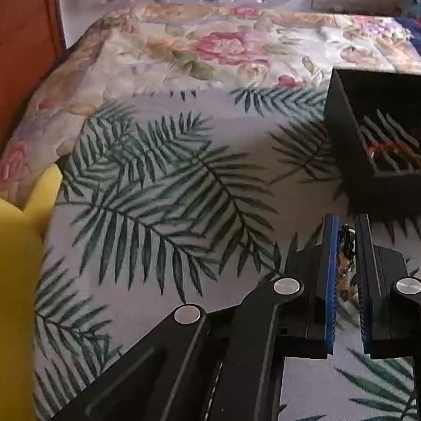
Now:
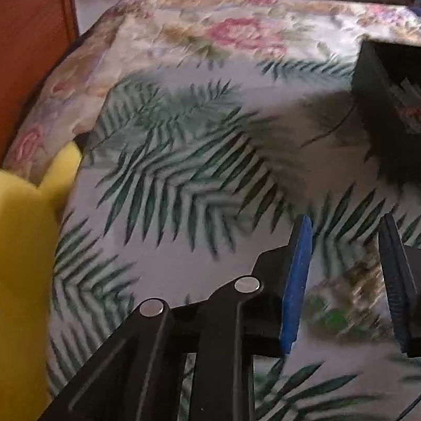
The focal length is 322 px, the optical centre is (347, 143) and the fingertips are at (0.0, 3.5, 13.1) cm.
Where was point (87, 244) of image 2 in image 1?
[64, 284]
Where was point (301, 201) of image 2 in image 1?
[268, 243]
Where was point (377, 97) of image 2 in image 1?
[347, 133]
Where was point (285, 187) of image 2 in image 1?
[252, 228]
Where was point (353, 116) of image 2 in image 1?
[325, 149]
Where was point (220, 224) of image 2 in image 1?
[188, 267]
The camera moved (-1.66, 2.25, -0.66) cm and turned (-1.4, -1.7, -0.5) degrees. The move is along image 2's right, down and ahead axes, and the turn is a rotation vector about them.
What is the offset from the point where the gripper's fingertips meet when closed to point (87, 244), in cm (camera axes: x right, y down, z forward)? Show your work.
Match in image 1: (64, 284)
Lens distortion: too large to triangulate
Depth ≈ 14.8 cm
Right of the camera ≈ -16.7 cm
Down from the camera ≈ 6.5 cm
Offset = (right, down, depth) - fingertips = (-16.7, 6.5, 14.8) - (0.0, 3.5, 13.1) = (-16.7, 3.0, 1.7) cm
Between the fingers? no
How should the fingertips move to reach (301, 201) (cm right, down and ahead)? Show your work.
Match in image 1: (268, 243)
Lens distortion: too large to triangulate
Depth ≈ 21.4 cm
Right of the camera = (x - centre x) × depth / focal length = (301 - 347) × 21.4 / 322 = -3.1 cm
Down from the camera = (y - centre y) × depth / focal length = (201 - 143) × 21.4 / 322 = 3.9 cm
Offset = (right, down, depth) - fingertips = (-3.1, 3.9, 21.4) - (0.0, 3.5, 13.1) = (-3.1, 0.4, 8.3) cm
Between the fingers? no
